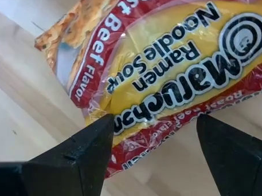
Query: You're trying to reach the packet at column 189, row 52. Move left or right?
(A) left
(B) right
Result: (B) right
